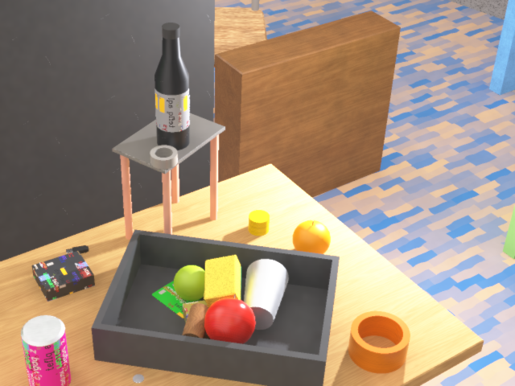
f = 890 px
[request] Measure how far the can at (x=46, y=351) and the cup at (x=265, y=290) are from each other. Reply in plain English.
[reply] Just about 0.38 m.
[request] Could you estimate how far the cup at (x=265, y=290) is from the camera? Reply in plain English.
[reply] Approximately 1.52 m.
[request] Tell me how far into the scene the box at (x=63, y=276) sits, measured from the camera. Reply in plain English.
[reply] Around 1.60 m.
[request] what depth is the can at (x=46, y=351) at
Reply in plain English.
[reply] About 1.34 m.
